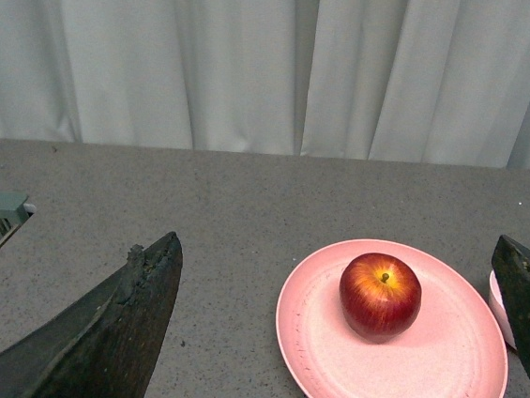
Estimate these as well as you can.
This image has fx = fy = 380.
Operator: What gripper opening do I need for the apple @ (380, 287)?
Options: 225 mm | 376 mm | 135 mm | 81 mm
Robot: 81 mm
